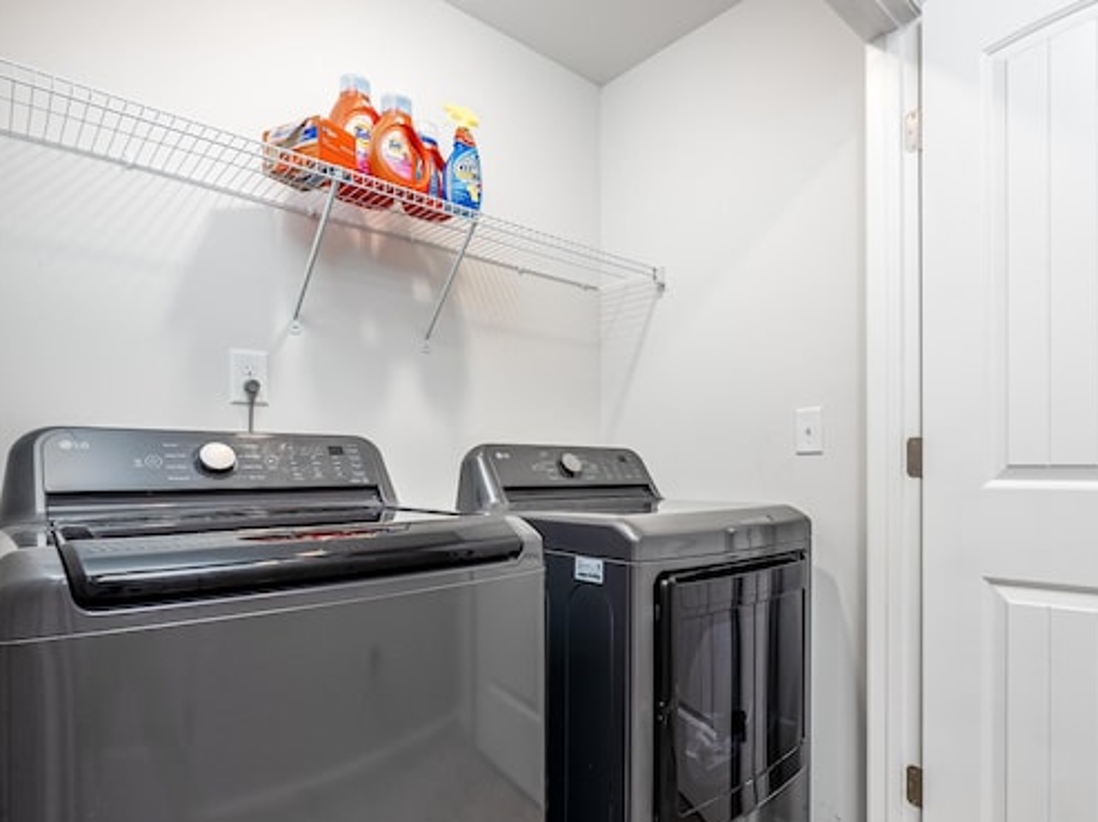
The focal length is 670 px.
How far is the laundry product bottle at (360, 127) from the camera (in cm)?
158.6
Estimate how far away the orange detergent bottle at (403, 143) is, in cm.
159.9
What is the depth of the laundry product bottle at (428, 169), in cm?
169.0
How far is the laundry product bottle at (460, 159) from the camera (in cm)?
174.2
